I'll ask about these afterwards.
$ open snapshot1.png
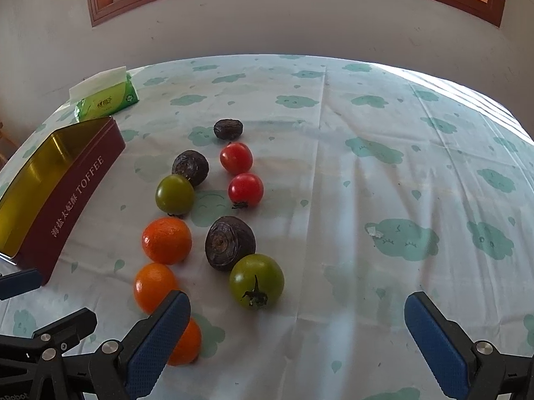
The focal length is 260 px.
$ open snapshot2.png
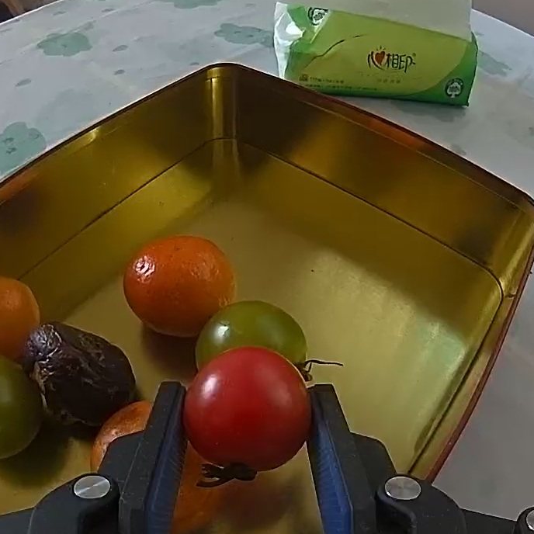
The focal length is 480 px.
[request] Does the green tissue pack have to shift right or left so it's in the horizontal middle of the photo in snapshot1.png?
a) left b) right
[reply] b) right
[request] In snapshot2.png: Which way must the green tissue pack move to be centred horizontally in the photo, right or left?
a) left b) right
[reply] a) left
